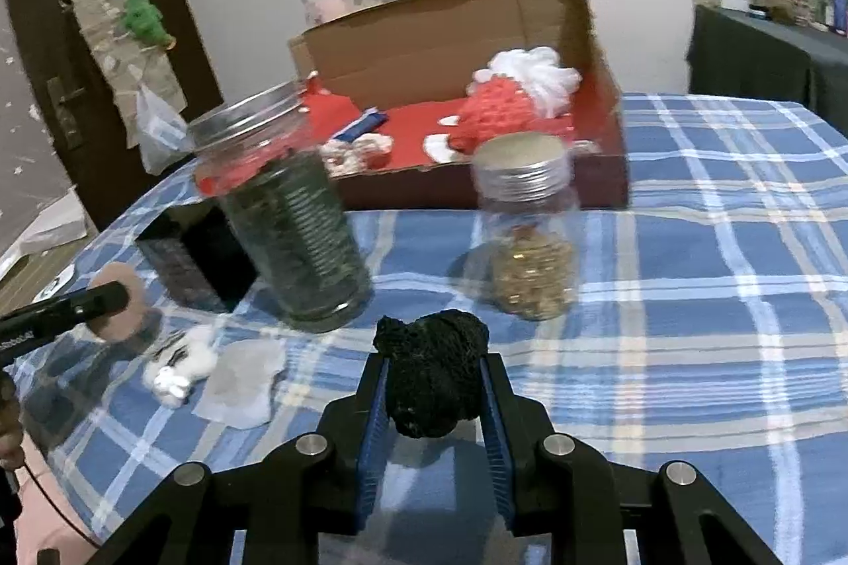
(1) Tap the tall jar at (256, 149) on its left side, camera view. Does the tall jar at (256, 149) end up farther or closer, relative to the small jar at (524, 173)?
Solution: Closer.
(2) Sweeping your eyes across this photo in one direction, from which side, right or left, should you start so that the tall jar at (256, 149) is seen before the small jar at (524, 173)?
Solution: Left.
